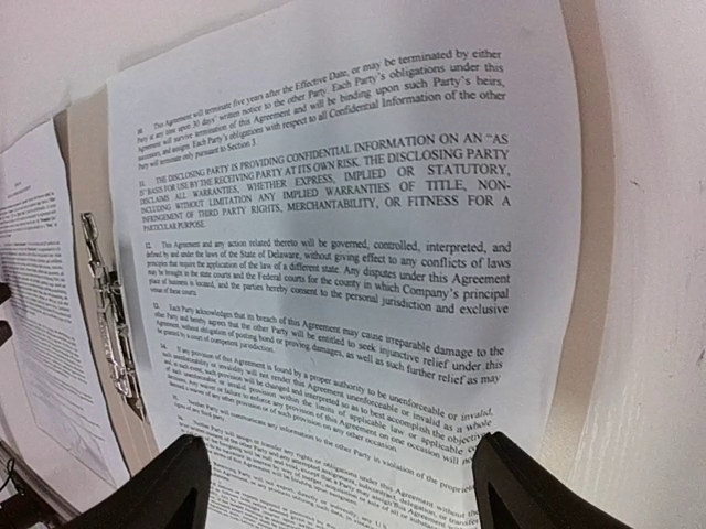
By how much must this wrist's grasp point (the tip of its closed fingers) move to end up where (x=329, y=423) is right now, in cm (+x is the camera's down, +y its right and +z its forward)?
(1.2, -0.6, 5.2)

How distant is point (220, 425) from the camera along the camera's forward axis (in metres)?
0.172

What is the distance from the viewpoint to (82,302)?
0.207 metres

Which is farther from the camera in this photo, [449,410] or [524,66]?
[449,410]

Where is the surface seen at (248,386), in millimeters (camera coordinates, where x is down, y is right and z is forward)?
(54, -43, 160)

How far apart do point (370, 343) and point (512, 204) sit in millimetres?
67

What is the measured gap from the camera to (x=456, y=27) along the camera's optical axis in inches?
3.99

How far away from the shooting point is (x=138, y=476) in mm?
68

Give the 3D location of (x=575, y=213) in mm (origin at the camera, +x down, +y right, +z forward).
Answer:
(-16, 69, 98)

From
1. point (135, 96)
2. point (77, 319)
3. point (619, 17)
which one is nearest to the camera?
point (619, 17)

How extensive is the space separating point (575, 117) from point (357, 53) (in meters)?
0.074

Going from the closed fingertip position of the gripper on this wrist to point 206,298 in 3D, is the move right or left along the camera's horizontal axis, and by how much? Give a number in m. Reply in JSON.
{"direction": "left", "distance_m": 0.060}

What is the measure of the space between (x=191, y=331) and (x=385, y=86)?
13.4cm

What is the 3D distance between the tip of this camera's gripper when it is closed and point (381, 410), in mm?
43

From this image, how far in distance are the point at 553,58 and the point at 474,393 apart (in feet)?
0.368

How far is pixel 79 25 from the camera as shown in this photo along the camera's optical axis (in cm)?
17.5

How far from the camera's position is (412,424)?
131 mm

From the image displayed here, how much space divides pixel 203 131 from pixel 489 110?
112 millimetres

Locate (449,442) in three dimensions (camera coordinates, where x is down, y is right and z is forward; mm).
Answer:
(66, 39, 126)

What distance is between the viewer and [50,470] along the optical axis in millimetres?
347

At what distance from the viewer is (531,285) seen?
10.7 cm

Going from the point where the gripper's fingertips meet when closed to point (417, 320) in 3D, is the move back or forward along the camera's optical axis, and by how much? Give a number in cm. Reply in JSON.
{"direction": "forward", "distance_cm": 3.0}

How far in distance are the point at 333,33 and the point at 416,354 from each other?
0.381 feet

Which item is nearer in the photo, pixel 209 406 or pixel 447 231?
pixel 447 231

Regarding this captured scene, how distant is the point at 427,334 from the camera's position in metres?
0.123

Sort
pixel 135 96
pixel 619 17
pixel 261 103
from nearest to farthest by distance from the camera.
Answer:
pixel 619 17
pixel 261 103
pixel 135 96

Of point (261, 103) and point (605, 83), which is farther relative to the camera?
point (261, 103)
